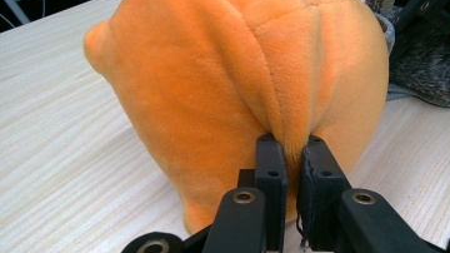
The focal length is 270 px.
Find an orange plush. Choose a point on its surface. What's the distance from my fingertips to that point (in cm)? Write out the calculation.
Where the fingertips would meet: pixel (289, 158), depth ~ 11.2 cm
Orange plush: pixel (250, 74), depth ~ 8.9 cm
Forward = object depth - fingertip depth = 8.9 - 11.2 = -2.3 cm
Right of the fingertips ~ -1.5 cm
Down from the fingertips ~ -2.9 cm
Total distance = sqrt(forward**2 + right**2 + down**2) = sqrt((-2.3)**2 + (-1.5)**2 + (-2.9)**2) = 4.0 cm
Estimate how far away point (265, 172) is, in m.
0.079
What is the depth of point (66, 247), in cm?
14.1
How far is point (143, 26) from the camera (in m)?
0.099
